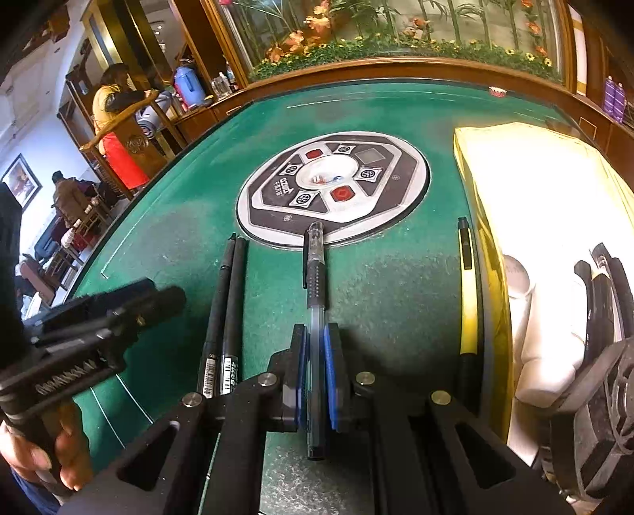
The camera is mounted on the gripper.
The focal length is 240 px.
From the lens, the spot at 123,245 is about 11.6 inches away.
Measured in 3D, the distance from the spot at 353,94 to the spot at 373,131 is 8.8 inches.
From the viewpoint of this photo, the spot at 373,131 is 10.5 inches away.
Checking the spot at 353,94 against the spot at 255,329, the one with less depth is the spot at 255,329.
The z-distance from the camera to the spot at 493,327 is 3.3 inches.
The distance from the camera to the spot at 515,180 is 4.5 inches.
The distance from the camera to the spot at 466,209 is 6.2 inches.
